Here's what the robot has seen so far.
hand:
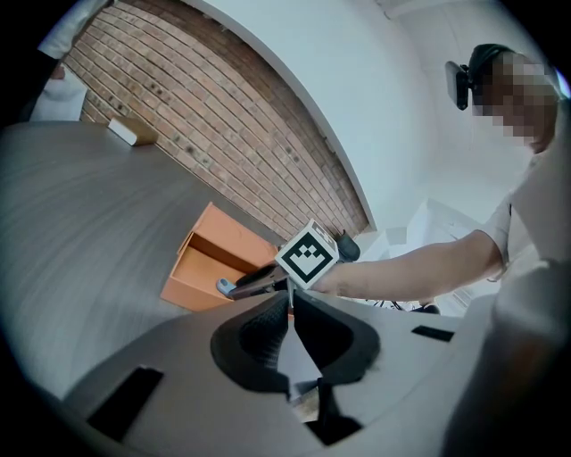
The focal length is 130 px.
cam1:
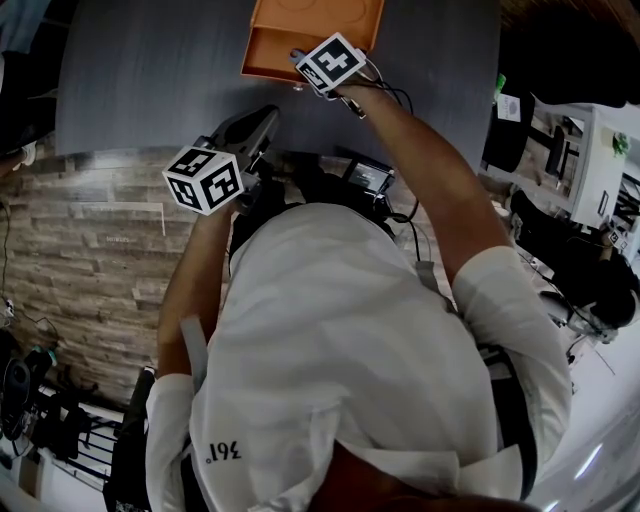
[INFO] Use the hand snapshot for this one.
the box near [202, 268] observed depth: 23.3 cm.
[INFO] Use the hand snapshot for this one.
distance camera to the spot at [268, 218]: 84.9 cm.
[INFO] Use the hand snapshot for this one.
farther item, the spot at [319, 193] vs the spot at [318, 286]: The spot at [319, 193].
